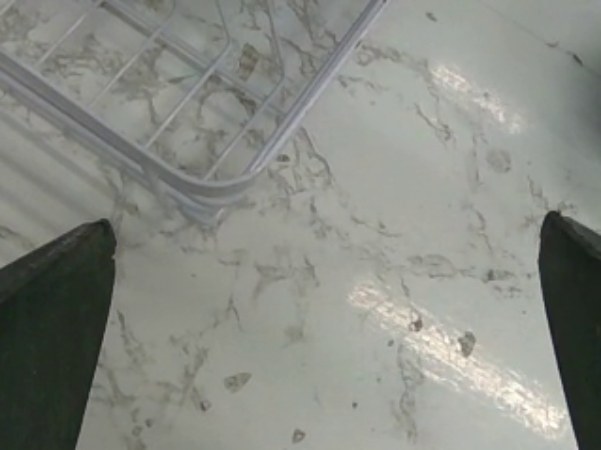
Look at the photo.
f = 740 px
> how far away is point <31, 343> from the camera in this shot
~11.2 cm
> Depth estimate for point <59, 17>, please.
~35.3 cm
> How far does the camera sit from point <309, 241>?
~34.0 cm
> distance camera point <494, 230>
~35.5 cm
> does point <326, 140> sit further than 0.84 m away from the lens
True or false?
False
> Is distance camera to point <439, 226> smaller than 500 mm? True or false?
True
